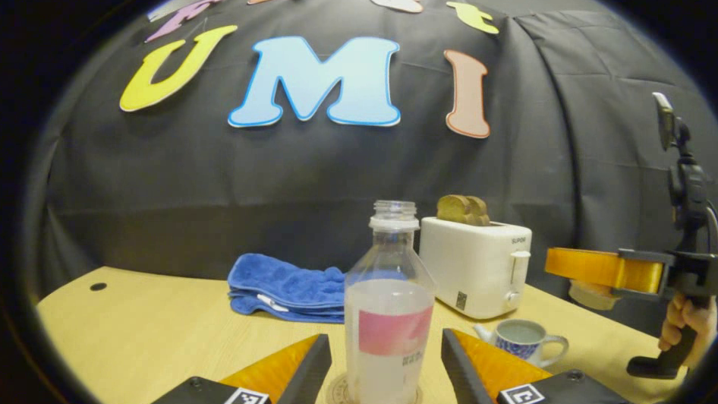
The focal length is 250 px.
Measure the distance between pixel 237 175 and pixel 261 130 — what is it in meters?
0.127

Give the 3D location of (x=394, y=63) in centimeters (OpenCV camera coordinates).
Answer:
(8.1, -42.0, 54.0)

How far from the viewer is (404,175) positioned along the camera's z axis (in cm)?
53.6

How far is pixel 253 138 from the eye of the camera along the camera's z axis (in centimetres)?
50.6

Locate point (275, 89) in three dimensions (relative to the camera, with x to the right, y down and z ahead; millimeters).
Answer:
(-205, -315, 512)

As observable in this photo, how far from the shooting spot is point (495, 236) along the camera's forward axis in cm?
31.8

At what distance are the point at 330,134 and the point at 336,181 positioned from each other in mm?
122

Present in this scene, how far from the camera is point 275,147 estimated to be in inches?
20.10

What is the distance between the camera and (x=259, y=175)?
1.662ft

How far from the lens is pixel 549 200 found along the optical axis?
1.805 feet

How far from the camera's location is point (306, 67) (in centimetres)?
51.9

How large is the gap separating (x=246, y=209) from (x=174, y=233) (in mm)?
228

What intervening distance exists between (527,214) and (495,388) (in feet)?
2.106

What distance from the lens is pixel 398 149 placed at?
535 millimetres
